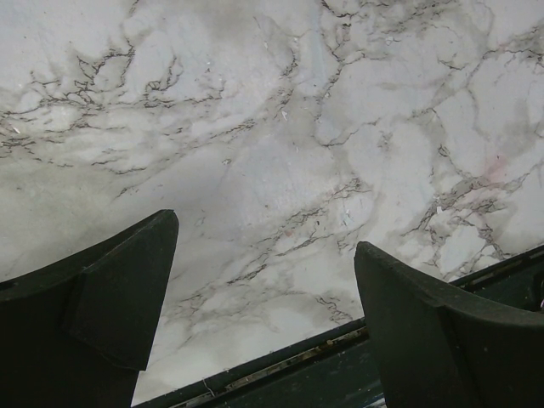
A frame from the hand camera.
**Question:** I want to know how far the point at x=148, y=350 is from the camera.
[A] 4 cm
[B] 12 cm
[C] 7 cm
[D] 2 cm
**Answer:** B

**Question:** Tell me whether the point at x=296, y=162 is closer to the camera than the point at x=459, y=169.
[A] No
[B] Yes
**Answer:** B

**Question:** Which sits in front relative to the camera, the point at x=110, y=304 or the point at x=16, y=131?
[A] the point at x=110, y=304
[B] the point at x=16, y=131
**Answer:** A

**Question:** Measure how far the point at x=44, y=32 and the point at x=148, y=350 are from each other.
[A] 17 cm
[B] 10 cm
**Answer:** A

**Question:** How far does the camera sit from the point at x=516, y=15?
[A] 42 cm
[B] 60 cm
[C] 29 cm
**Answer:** C

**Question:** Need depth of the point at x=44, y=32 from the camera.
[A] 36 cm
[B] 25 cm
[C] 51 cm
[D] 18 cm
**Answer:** D

